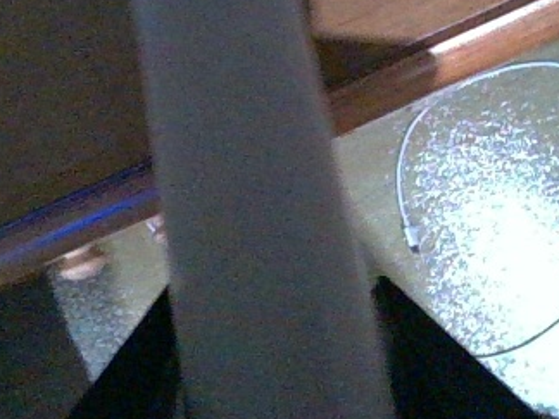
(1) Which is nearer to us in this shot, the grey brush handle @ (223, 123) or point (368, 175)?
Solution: The grey brush handle @ (223, 123)
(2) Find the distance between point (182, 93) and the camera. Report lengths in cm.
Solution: 9.3 cm
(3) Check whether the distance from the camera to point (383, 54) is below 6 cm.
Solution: Nope
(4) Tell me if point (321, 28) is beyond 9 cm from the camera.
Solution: Yep
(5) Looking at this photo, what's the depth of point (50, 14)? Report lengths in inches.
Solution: 6.0 in
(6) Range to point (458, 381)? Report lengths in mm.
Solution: 78 mm
